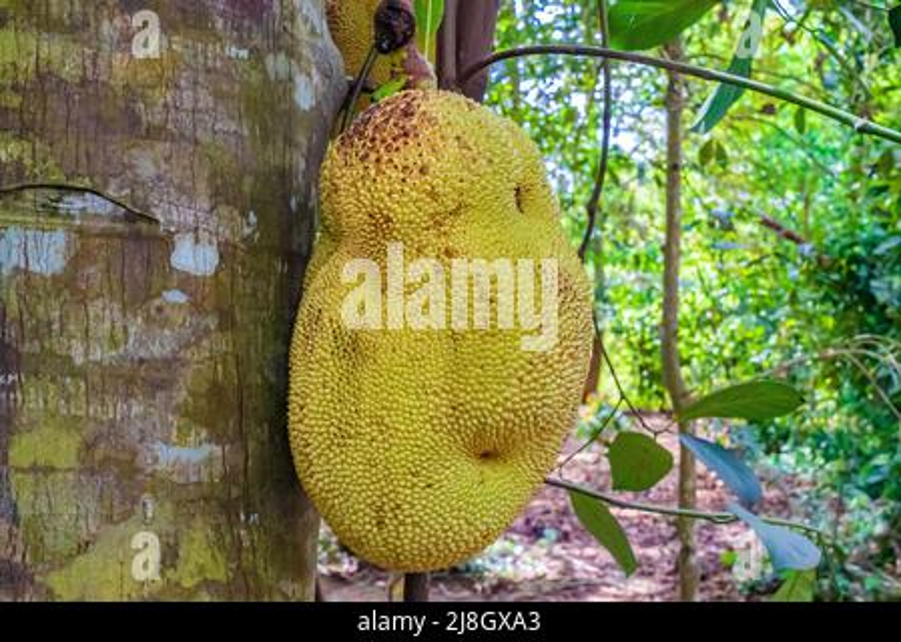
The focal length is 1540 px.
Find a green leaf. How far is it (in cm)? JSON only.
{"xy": [747, 402], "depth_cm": 146.4}
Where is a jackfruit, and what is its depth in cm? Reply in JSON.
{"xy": [426, 340], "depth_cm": 117.8}
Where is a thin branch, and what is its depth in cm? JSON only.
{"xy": [673, 510], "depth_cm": 151.0}
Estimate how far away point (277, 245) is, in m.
1.188
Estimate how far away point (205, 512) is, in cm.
112.2
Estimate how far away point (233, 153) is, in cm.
116.2
